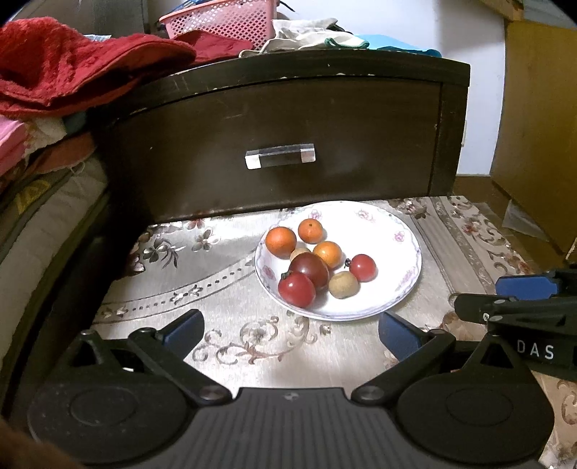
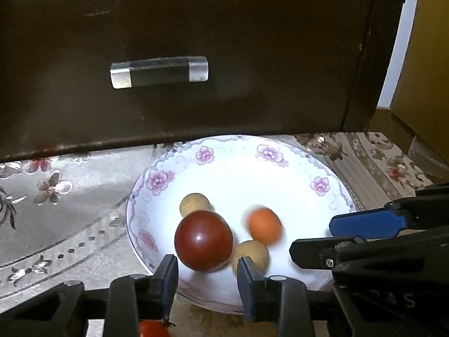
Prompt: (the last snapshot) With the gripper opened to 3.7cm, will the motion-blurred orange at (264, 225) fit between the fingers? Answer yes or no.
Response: yes

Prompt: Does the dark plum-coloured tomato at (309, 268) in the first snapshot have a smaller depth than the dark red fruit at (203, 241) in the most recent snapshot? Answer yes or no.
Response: no

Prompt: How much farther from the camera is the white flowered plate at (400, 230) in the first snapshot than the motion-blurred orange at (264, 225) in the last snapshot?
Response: 7.4cm

